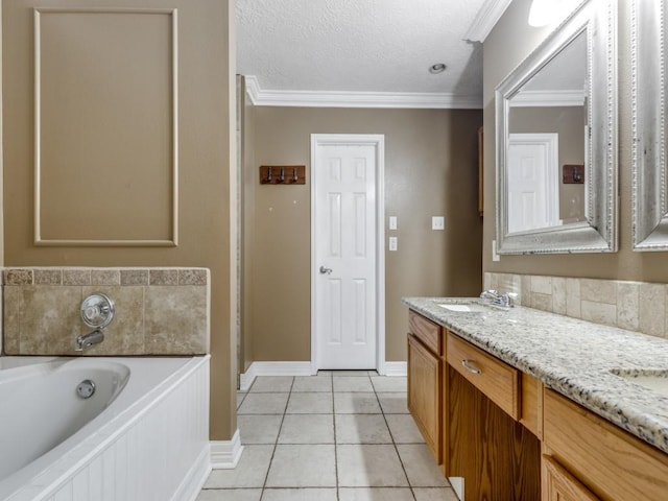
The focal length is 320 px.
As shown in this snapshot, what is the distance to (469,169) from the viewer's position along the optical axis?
112 inches

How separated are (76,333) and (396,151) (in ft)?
8.30

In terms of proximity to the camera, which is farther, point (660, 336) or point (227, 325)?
point (227, 325)

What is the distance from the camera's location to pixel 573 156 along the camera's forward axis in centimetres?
129

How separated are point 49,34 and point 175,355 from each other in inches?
65.5

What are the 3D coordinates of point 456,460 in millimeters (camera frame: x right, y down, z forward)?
(504, 865, 1333)

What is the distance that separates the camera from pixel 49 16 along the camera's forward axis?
1569 millimetres

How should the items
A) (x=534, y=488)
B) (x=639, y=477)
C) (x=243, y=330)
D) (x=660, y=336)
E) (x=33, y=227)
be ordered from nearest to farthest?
1. (x=639, y=477)
2. (x=660, y=336)
3. (x=534, y=488)
4. (x=33, y=227)
5. (x=243, y=330)

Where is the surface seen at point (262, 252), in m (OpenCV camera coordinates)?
(-0.61, 0.01, 2.78)

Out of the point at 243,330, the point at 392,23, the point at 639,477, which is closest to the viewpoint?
the point at 639,477

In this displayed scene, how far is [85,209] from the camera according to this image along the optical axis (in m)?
1.57

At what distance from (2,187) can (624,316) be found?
2.64 meters

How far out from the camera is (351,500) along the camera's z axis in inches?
53.4

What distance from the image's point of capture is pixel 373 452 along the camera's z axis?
66.5 inches

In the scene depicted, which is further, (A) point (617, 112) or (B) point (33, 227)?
(B) point (33, 227)

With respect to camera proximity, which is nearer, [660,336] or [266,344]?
[660,336]

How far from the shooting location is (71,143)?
1563 millimetres

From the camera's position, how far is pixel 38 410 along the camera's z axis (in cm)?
130

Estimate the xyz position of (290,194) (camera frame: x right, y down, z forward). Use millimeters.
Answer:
(-373, -480, 2789)

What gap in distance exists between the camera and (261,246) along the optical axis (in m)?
2.78

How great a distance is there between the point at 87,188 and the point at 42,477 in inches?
52.1

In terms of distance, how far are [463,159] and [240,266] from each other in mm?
2108

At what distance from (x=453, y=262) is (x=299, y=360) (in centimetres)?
159
